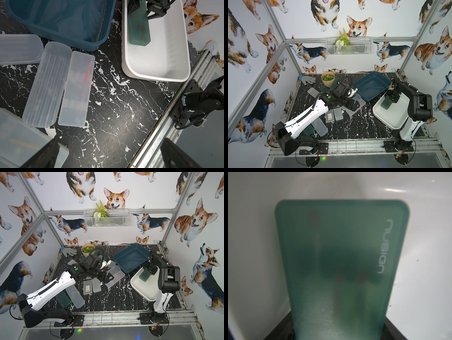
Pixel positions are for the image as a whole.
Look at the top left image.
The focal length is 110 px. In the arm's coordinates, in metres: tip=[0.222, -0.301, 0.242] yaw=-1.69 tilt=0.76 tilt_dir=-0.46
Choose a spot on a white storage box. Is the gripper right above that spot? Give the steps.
White storage box: at (157, 61)
Spot straight below the gripper: (86, 121)
Offset right in the image ≈ 0.255 m
Offset up in the image ≈ 0.202 m
Image right, in the arm's axes = (cos(yaw), sin(yaw)) = (cos(-1.69), sin(-1.69)) = (-0.119, -0.993)
Image up, in the arm's axes = (-sin(yaw), cos(yaw)) = (0.993, -0.119)
Move = offset right × image right + offset up × image up = 0.255 × (-0.119, -0.993) + 0.202 × (0.993, -0.119) = (0.170, -0.277) m
New position = tip + move = (0.222, -0.301) + (0.170, -0.277) = (0.392, -0.578) m
Distance to move = √(0.170² + (-0.277)²) = 0.325 m
Lined up (within 0.02 m)? 0.325 ≥ 0.02, so no
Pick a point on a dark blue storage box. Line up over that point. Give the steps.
Dark blue storage box: at (61, 15)
Spot straight below the gripper: (86, 121)
Offset right in the image ≈ -0.098 m
Offset up in the image ≈ 0.304 m
Image right, in the arm's axes = (cos(yaw), sin(yaw)) = (cos(-1.69), sin(-1.69)) = (-0.119, -0.993)
Image up, in the arm's axes = (-sin(yaw), cos(yaw)) = (0.993, -0.119)
Move = offset right × image right + offset up × image up = -0.098 × (-0.119, -0.993) + 0.304 × (0.993, -0.119) = (0.314, 0.061) m
New position = tip + move = (0.222, -0.301) + (0.314, 0.061) = (0.536, -0.240) m
Distance to move = √(0.314² + 0.061²) = 0.320 m
Lined up already (within 0.02 m)? 0.320 ≥ 0.02, so no
